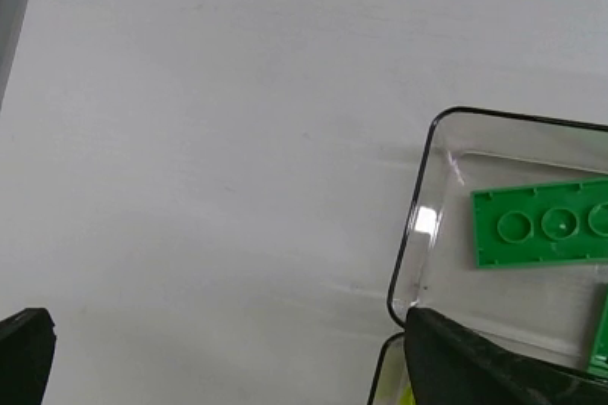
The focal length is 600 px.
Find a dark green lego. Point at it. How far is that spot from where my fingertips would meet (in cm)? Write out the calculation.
Where the fingertips would meet: pixel (223, 320), depth ≈ 14.9 cm
Dark green lego: pixel (587, 220), depth ≈ 22.3 cm
Ahead = object depth − fingertip depth = 22.3 − 14.9 = 7.4 cm
Right of the fingertips ≈ 13.5 cm
Down from the fingertips ≈ -2.9 cm
Straight-line distance = √(ahead² + right² + down²) = √(7.4² + 13.5² + (-2.9)²) = 15.7 cm
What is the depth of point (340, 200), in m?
0.274
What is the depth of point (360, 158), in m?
0.271
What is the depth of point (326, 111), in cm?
27.9
